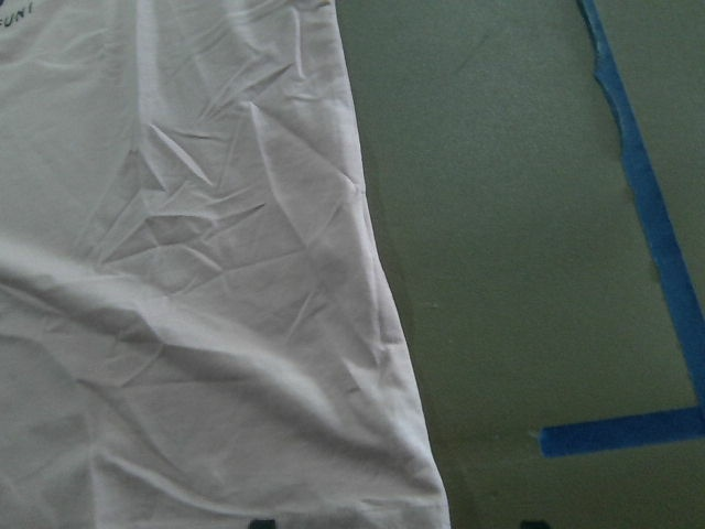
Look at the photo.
- depth of the point at (x=472, y=356)
Measure in centimeters. Roughly is fine.
= 19
- Determine the distance from the point at (x=39, y=42) to the point at (x=472, y=356). Measure in centimeters. Roughly is fine.
= 31
- Is the point at (x=39, y=42) at a shallower depth than the point at (x=204, y=365)?
= no
- From the camera, how far is the point at (x=546, y=337) (centimeters)? Roughly is fine.
= 19
- What is the Euclidean distance between the point at (x=86, y=314) and the point at (x=32, y=78) (centimeters)? Roughly is fine.
= 16
- Estimate the distance between the camera and the point at (x=32, y=78). Measure in centimeters. Roughly is fine.
= 29
- Say the depth of the point at (x=535, y=207). Measure in centimeters. Roughly is fine.
= 20
